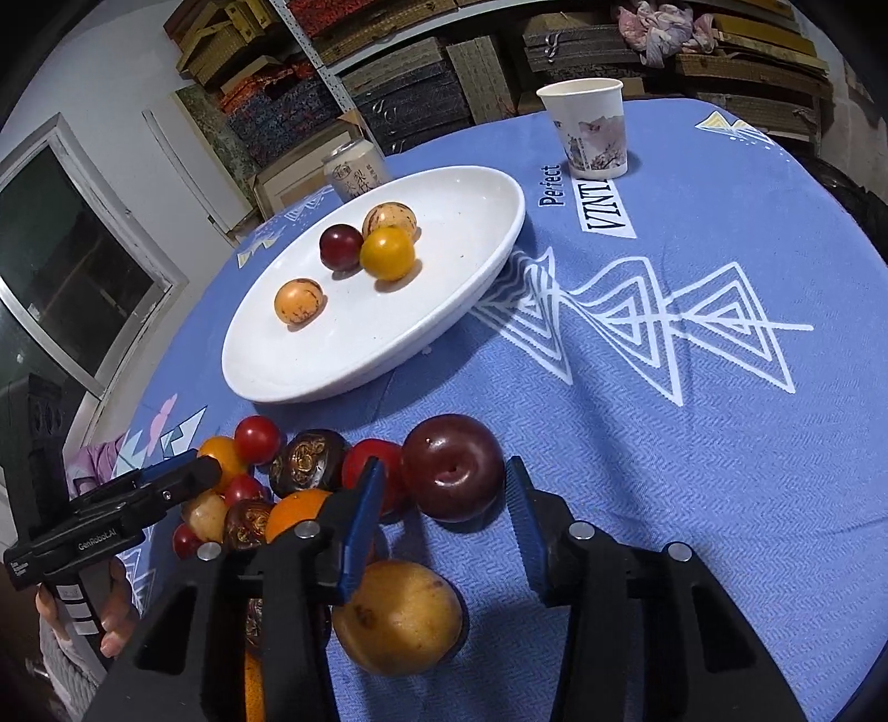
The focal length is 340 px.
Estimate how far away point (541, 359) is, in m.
0.158
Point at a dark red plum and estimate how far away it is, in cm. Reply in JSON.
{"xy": [340, 247], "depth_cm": 24.7}
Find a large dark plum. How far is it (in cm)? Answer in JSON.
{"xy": [453, 468], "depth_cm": 11.3}
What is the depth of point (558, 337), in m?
0.152
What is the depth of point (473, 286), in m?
0.152
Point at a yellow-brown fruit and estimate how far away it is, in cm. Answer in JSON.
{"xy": [397, 617], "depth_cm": 8.5}
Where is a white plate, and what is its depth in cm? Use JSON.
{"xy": [311, 361], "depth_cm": 21.9}
